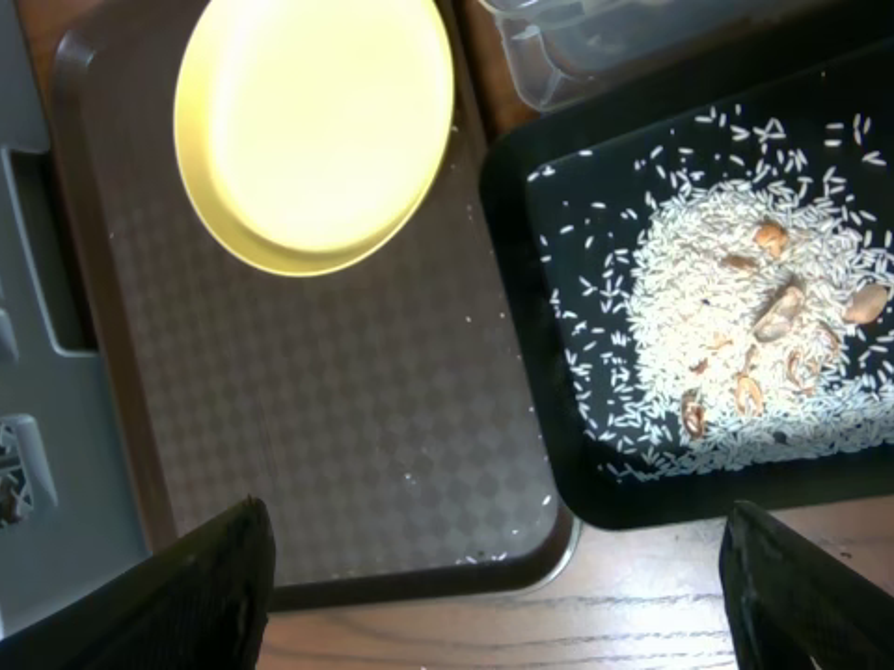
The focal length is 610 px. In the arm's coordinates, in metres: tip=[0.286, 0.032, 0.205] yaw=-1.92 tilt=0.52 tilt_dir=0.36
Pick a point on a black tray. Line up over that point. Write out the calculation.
Black tray: pixel (779, 66)
Where the gripper would land: (646, 388)
Gap right in the image ≈ 0.057 m
Gap up in the image ≈ 0.145 m
Image right, in the arm's axes = (cos(yaw), sin(yaw)) = (cos(-1.92), sin(-1.92)) = (-0.342, -0.940)
Image up, in the arm's axes = (-sin(yaw), cos(yaw)) = (0.940, -0.342)
Move = gap right × image right + gap up × image up = 0.057 × (-0.342, -0.940) + 0.145 × (0.940, -0.342) = (0.117, -0.103) m
Goal = tip + move = (0.286, 0.032) + (0.117, -0.103) = (0.403, -0.071) m
Distance to move = √(0.117² + (-0.103)²) = 0.156 m
Lined up to begin with (within 0.02 m)? 0.156 ≥ 0.02, so no
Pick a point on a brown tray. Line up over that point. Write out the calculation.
Brown tray: pixel (323, 393)
Where the gripper would land: (646, 388)
Gap right in the image ≈ -0.188 m
Gap up in the image ≈ -0.013 m
Image right, in the arm's axes = (cos(yaw), sin(yaw)) = (cos(-1.92), sin(-1.92)) = (-0.342, -0.940)
Image up, in the arm's axes = (-sin(yaw), cos(yaw)) = (0.940, -0.342)
Move = gap right × image right + gap up × image up = -0.188 × (-0.342, -0.940) + (-0.013) × (0.940, -0.342) = (0.052, 0.181) m
Goal = tip + move = (0.286, 0.032) + (0.052, 0.181) = (0.338, 0.213) m
Distance to move = √(0.052² + 0.181²) = 0.188 m
Lined up to begin with (within 0.02 m)? 0.188 ≥ 0.02, so no
